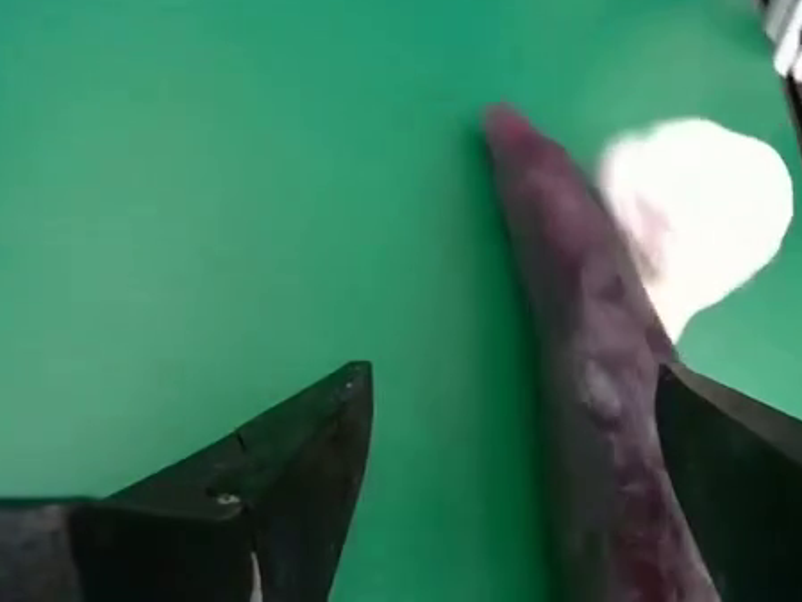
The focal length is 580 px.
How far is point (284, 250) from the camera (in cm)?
15.9
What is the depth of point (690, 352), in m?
0.199
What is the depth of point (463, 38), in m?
0.209
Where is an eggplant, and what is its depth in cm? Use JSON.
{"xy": [627, 556], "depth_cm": 12.0}
